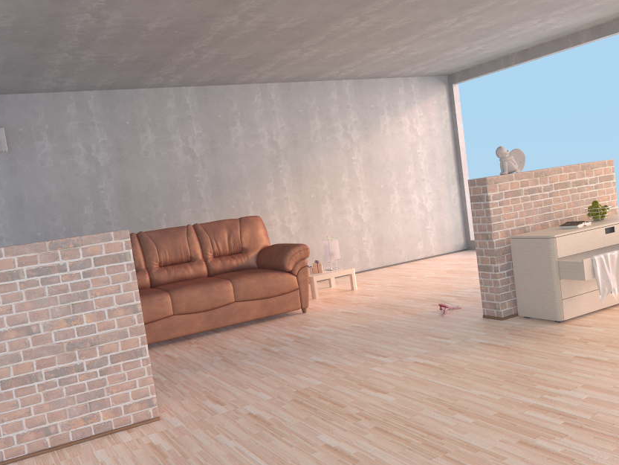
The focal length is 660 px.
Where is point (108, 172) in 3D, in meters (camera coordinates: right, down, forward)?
(-2.12, -0.63, 7.09)

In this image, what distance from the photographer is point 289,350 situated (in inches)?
189

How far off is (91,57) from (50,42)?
2.09 feet

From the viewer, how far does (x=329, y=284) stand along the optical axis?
25.1 ft

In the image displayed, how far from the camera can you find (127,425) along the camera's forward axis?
3.55 metres

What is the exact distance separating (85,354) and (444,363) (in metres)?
2.04

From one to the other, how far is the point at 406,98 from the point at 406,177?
3.47 ft

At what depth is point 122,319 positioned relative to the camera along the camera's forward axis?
355cm

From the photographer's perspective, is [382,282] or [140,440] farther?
[382,282]

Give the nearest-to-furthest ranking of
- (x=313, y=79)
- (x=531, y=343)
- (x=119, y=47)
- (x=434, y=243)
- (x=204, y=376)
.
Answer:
(x=531, y=343), (x=204, y=376), (x=119, y=47), (x=313, y=79), (x=434, y=243)

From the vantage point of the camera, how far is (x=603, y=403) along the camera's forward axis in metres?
2.93

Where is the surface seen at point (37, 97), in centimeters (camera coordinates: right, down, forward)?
(-274, -136, 678)

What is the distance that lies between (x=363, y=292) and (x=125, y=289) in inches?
146

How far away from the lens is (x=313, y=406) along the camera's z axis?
3.48m

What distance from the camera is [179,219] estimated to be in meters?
7.44

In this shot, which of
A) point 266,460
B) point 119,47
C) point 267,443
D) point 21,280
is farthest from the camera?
point 119,47

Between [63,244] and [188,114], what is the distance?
170 inches

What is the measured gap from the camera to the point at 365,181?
28.2ft

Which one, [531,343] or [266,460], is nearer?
[266,460]

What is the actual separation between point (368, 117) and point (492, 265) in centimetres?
421

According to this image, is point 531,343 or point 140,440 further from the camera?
point 531,343

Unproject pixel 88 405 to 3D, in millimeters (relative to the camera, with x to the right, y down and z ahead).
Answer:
(-1154, 900, 3461)

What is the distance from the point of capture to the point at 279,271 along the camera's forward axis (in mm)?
6124
